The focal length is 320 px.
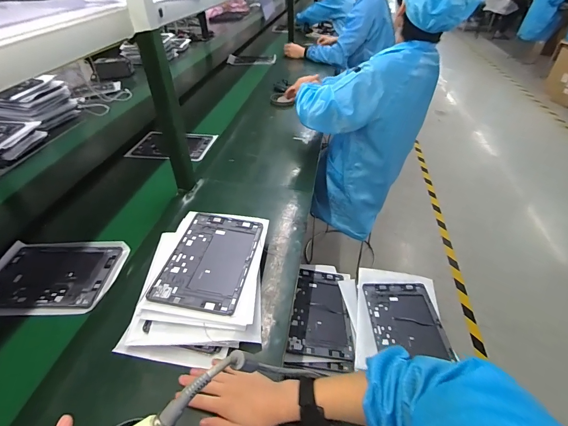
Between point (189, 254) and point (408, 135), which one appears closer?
point (189, 254)

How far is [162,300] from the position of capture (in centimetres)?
58.0

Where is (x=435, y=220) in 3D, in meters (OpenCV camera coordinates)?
(0.857, 0.042, 1.800)

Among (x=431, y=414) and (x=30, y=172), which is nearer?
(x=431, y=414)

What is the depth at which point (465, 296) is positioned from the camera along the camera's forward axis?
147.3cm

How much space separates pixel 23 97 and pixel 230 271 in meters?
1.138

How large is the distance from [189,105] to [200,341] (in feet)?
3.892

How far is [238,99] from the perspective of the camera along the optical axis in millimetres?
1453

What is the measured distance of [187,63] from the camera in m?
2.233

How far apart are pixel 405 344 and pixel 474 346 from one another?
0.782 meters

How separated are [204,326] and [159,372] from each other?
4.21 inches

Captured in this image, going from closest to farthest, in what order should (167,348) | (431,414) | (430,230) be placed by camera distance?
(431,414) < (167,348) < (430,230)

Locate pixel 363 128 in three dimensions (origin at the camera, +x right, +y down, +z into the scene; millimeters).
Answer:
(271, -287, 1082)

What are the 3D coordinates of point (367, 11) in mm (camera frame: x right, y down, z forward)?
(469, -1131, 1790)

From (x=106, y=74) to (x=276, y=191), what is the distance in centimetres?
125.1

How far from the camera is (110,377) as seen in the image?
0.525 metres

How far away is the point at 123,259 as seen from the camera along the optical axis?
28.69 inches

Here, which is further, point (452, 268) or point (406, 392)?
point (452, 268)

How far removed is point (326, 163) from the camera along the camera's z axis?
50.94 inches

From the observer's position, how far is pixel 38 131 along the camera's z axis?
1119mm

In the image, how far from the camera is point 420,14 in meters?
0.869

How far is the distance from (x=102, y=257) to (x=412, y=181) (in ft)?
6.103

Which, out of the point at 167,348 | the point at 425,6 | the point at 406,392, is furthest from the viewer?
the point at 425,6
